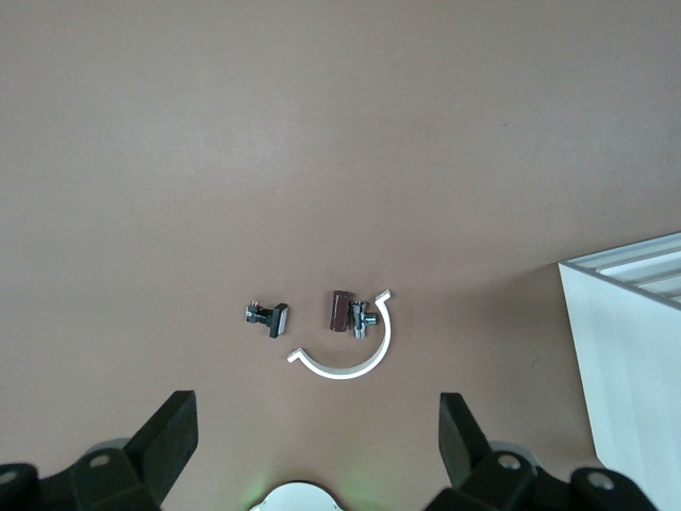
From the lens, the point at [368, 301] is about 675 mm away.
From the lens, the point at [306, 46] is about 608 mm away.
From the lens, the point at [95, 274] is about 689 mm away.
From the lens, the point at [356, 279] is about 669 mm away.
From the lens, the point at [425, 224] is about 649 mm away.
